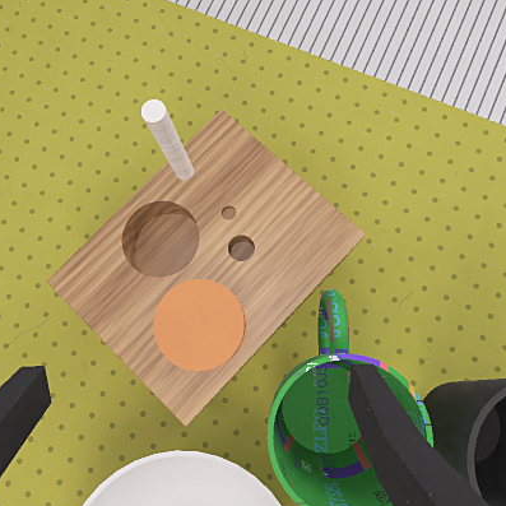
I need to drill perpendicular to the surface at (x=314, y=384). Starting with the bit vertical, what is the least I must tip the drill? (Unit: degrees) 0°
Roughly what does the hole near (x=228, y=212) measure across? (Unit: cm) 0.9 cm
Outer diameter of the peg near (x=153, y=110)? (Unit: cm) 1.1 cm
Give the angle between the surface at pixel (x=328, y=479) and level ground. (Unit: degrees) 86°
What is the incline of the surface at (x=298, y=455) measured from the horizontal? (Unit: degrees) 83°
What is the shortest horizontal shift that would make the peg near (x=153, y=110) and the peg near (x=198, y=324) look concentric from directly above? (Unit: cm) 9.0 cm
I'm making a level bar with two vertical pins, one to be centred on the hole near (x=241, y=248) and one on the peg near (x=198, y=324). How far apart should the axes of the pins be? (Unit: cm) 4.8 cm
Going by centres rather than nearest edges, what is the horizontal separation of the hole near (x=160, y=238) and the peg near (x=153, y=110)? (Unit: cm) 4.2 cm
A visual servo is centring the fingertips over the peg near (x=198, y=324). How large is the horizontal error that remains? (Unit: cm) 2.8 cm
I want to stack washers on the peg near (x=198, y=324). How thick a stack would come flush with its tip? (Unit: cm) 1.2 cm
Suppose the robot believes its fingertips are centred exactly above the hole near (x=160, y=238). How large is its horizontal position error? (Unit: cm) 8.3 cm
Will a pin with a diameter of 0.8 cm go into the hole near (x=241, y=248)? yes
